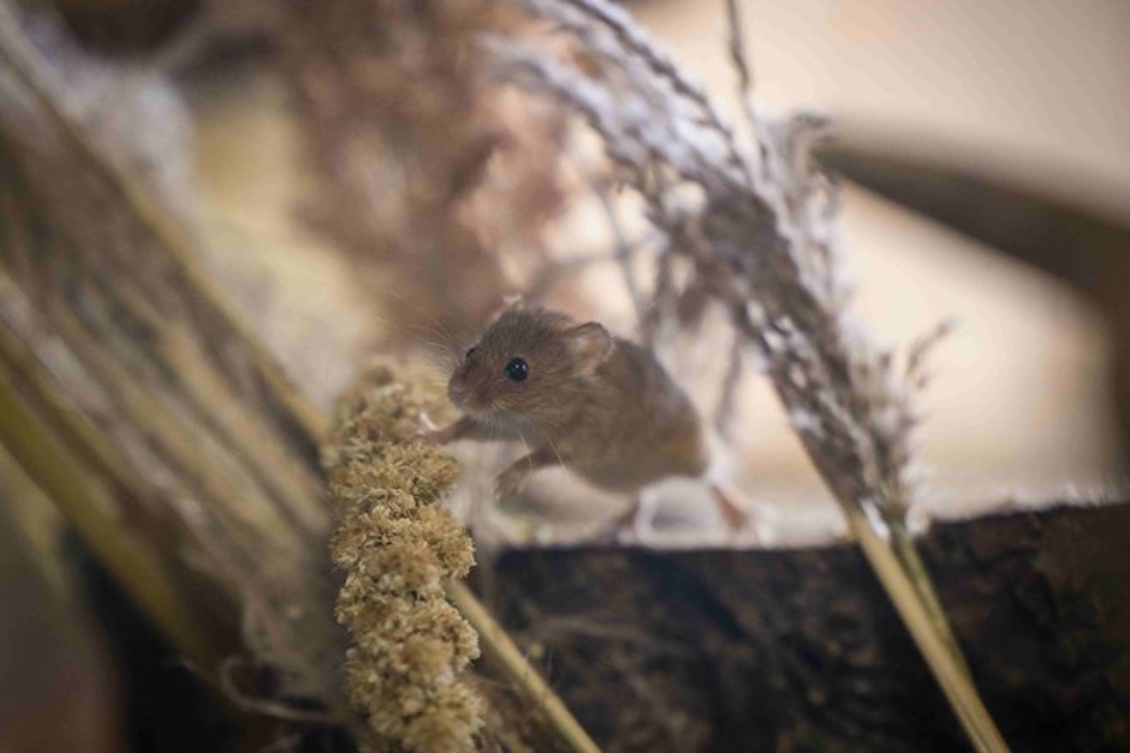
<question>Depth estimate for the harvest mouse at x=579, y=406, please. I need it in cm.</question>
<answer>18.7 centimetres.</answer>
